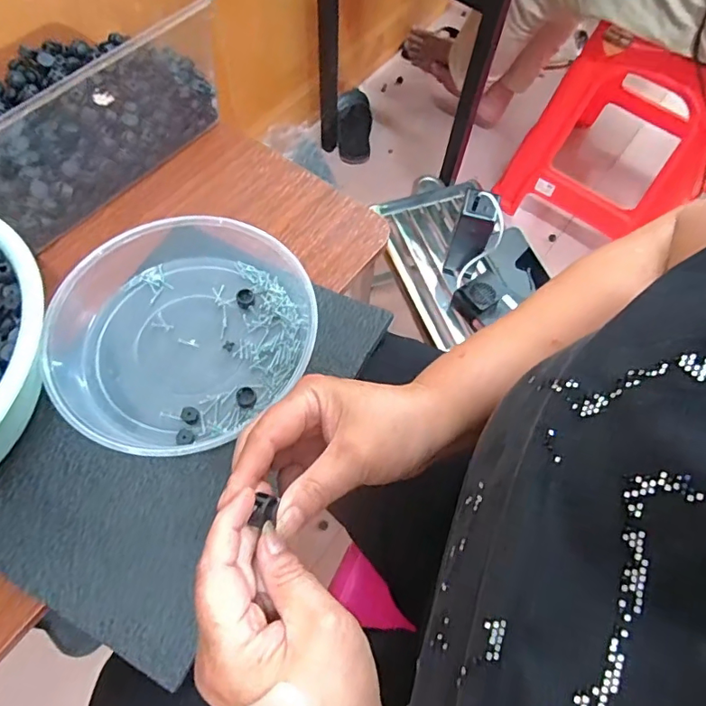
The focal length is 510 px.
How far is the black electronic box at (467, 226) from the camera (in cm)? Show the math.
Opposite edges: (484, 191), (455, 274)
Real size ≈ 12.6 cm
Apparent size = √((484 - 455)² + (274 - 191)²) = 88 px
Distance = focal length × real size / apparent size = 510 × 12.6 / 88 = 73.0 cm
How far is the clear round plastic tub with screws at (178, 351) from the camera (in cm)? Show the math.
Opposite edges: (42, 335), (316, 335)
Real size ≈ 25.3 cm
Apparent size = 316 - 42 = 274 px
Distance = focal length × real size / apparent size = 510 × 25.3 / 274 = 47.1 cm
